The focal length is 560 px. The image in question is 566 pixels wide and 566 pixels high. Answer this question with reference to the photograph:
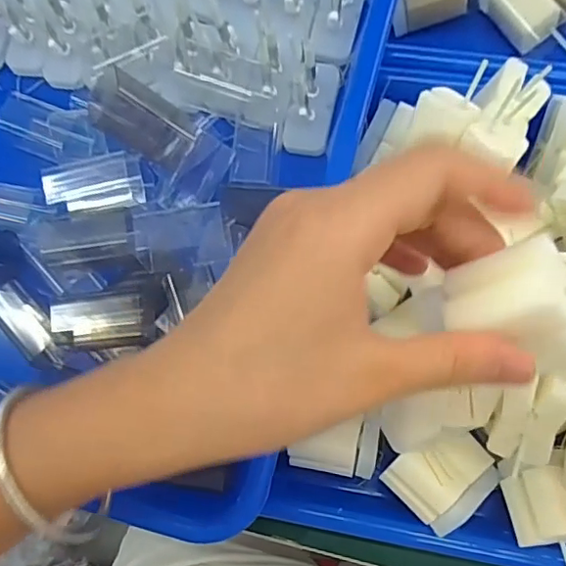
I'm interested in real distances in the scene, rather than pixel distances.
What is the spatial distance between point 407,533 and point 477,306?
13.9 centimetres

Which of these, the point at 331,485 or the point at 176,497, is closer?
the point at 176,497

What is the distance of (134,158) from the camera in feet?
0.985

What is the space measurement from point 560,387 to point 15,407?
0.205m

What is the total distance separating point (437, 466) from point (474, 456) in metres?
0.029

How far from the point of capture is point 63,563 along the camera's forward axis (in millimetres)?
861

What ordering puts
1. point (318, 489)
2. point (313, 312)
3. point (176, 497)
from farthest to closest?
point (318, 489)
point (176, 497)
point (313, 312)

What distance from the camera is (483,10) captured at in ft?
1.188

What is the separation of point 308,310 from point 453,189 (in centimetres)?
5.7

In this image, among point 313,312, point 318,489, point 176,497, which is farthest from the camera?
point 318,489

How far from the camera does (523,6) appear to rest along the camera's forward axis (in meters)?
0.347

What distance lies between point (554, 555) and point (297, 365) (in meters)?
0.183

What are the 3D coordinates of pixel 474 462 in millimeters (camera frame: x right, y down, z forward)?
(95, 89, 261)

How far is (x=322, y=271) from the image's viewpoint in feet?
0.500

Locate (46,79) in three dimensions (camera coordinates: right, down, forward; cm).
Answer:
(-13.3, -10.8, 35.0)

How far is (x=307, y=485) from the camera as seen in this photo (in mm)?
266

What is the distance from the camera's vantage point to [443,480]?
242 mm

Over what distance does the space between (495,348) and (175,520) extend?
154mm

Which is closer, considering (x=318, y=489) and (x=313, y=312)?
(x=313, y=312)

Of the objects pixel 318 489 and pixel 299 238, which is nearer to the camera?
pixel 299 238

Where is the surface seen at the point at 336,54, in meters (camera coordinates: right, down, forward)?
(0.029, -0.116, 0.334)

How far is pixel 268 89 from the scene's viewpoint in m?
0.317

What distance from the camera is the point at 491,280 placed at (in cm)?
17.7
